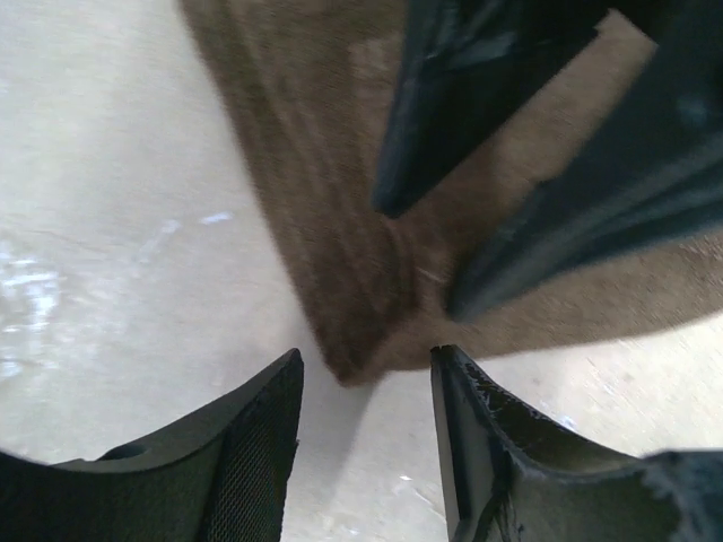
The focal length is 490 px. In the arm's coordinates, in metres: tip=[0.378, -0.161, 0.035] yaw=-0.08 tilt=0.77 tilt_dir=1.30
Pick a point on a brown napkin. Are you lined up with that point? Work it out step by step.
Brown napkin: at (302, 55)
Where the gripper would land, going straight down: (366, 342)
Offset right in the picture ≈ -0.022 m
Offset up in the picture ≈ 0.094 m
Picture right, in the arm's axes = (cos(yaw), sin(yaw)) = (cos(-0.08), sin(-0.08)) = (0.997, -0.080)
Picture up, in the arm's axes = (-sin(yaw), cos(yaw)) = (0.080, 0.997)
Move = offset right · picture right + offset up · picture up = -0.022 · (0.997, -0.080) + 0.094 · (0.080, 0.997) = (-0.014, 0.095) m
New position = tip + move = (0.378, -0.161) + (-0.014, 0.095) = (0.364, -0.066) m
Length of the move = √((-0.014)² + 0.095²) = 0.096 m
Lined up (within 0.02 m)? 0.096 ≥ 0.02, so no
